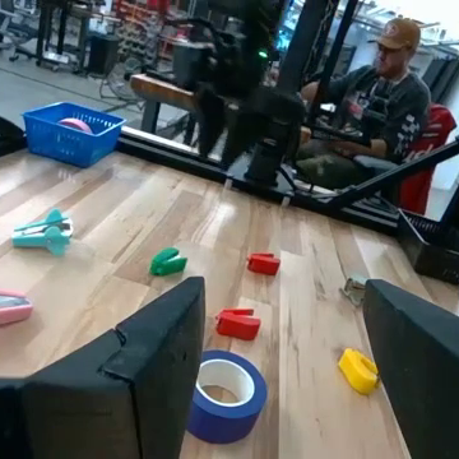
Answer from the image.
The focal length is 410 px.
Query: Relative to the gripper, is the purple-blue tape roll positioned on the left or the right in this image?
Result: Left.
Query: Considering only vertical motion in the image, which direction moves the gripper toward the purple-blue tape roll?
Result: Down.
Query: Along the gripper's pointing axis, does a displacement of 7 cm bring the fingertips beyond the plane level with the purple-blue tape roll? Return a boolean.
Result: False
